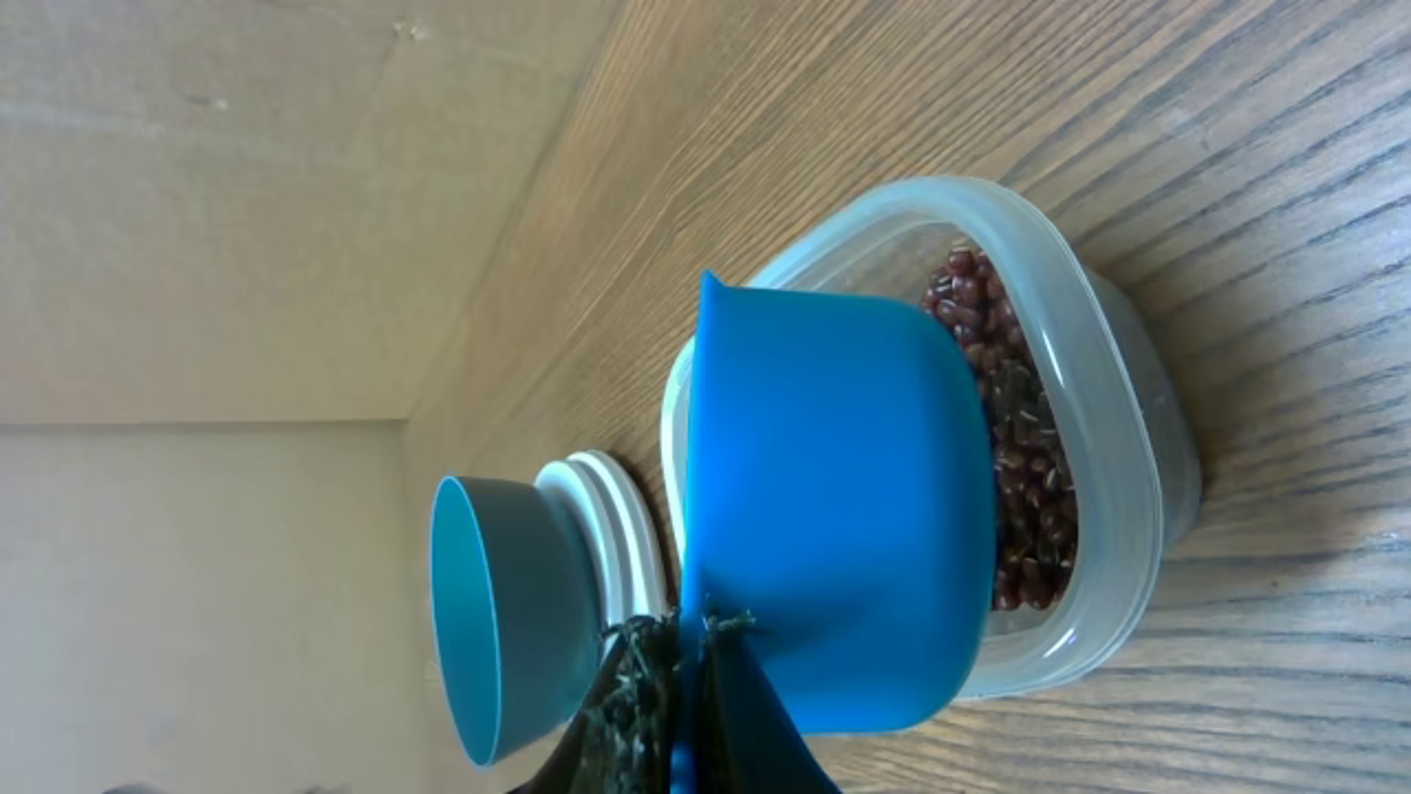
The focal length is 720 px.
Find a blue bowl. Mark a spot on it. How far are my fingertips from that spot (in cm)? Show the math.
Where the fingertips would meet: pixel (698, 656), depth ≈ 9.5 cm
Blue bowl: pixel (512, 570), depth ≈ 36.7 cm
Forward = object depth - fingertip depth = 36.7 - 9.5 = 27.2 cm
Right of the fingertips ≈ -9.6 cm
Down from the fingertips ≈ 5.6 cm
Total distance = sqrt(forward^2 + right^2 + down^2) = sqrt(27.2^2 + (-9.6)^2 + 5.6^2) = 29.4 cm
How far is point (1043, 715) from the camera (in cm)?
21.3
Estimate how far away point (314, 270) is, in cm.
68.9
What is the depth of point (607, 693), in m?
0.071
